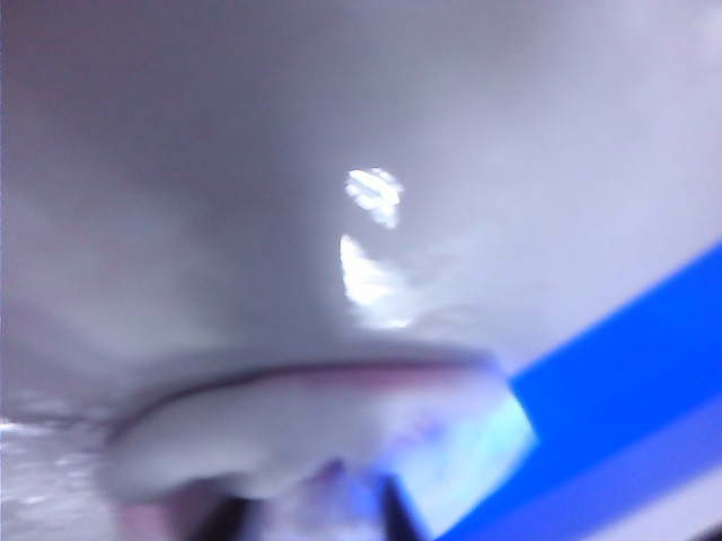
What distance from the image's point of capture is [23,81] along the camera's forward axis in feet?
0.187
